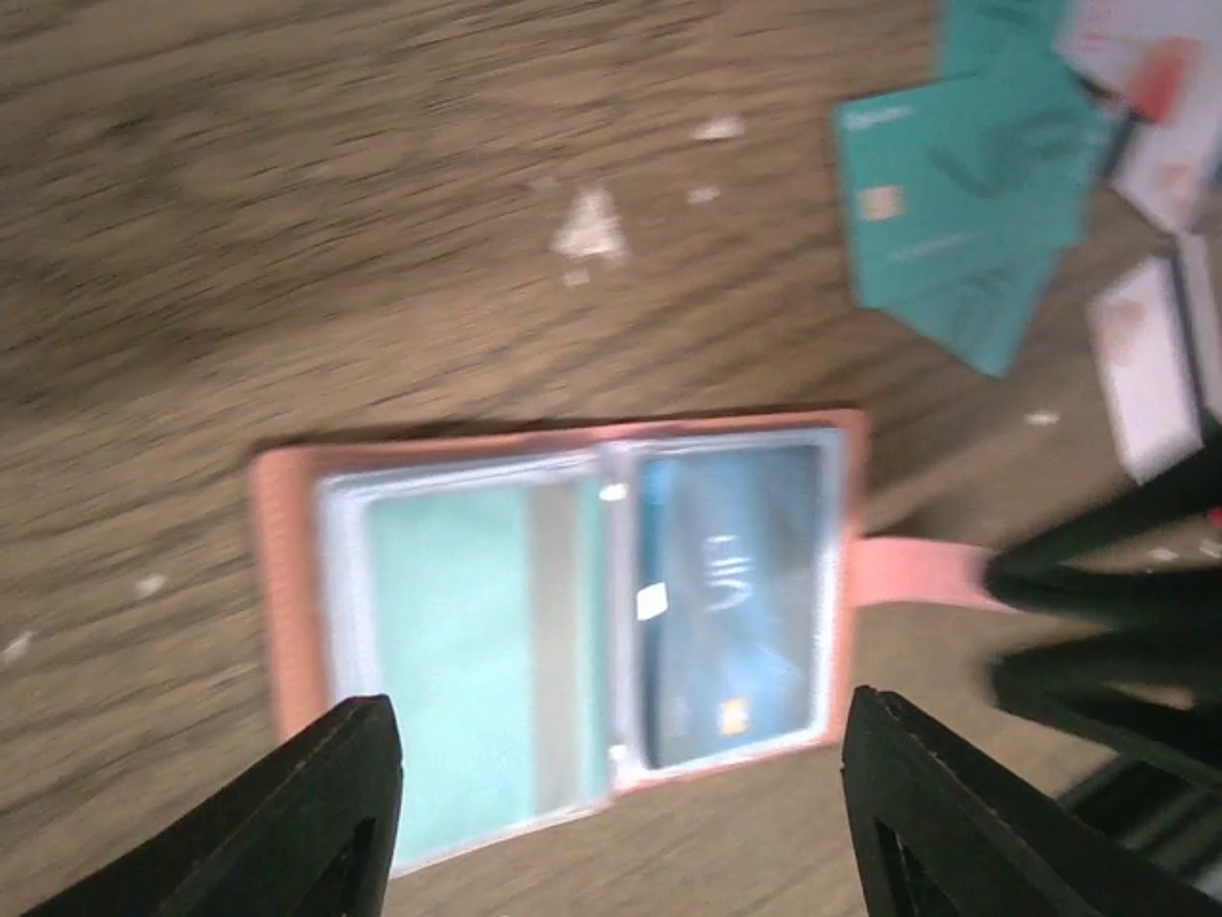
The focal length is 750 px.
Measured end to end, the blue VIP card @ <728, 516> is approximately 9 centimetres.
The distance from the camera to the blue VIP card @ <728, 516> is 20 centimetres.
